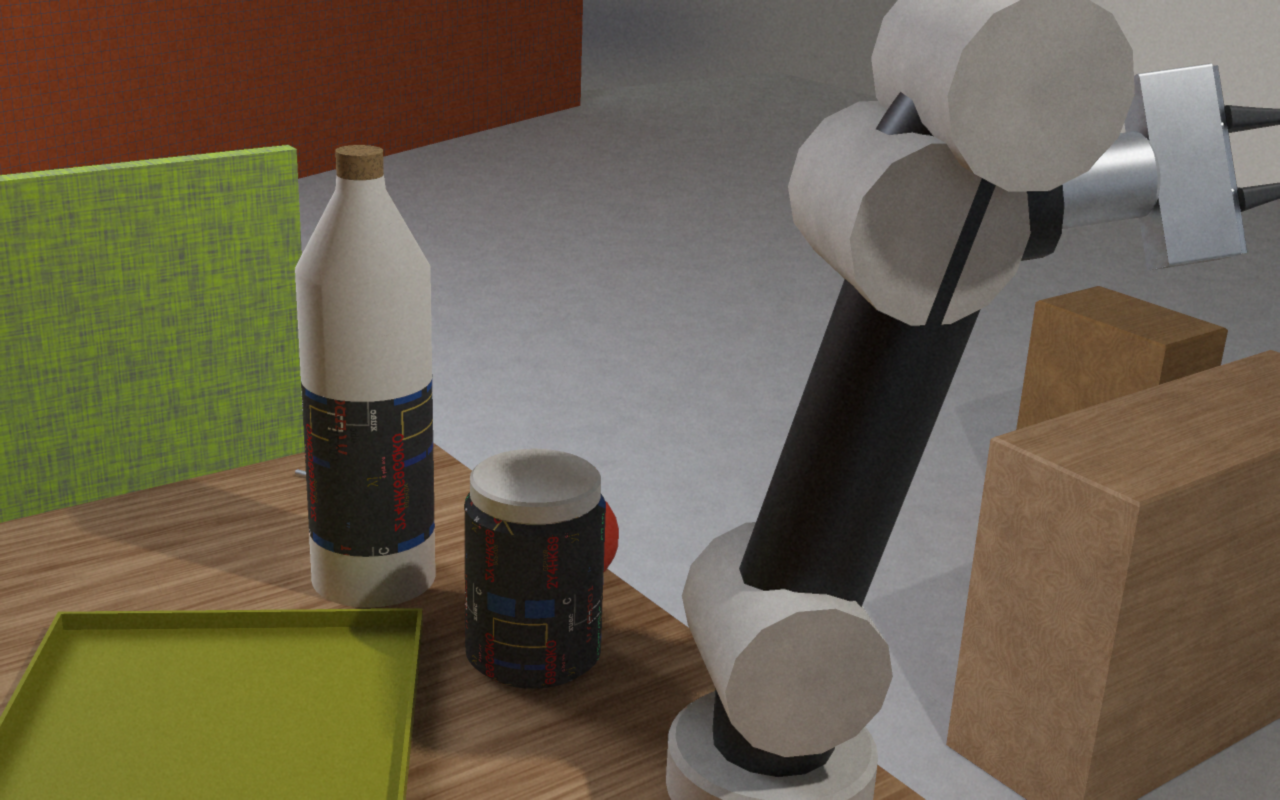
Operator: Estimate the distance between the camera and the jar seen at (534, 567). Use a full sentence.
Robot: The distance between the lens and the jar seen at (534, 567) is 0.88 m.
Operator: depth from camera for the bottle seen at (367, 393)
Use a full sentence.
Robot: The distance between the lens and the bottle seen at (367, 393) is 0.95 m.
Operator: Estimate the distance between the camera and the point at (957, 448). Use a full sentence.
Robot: The point at (957, 448) lies at roughly 2.97 m from the camera.
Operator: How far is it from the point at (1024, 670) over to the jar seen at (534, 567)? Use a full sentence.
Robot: The distance of the point at (1024, 670) from the jar seen at (534, 567) is about 1.17 m.
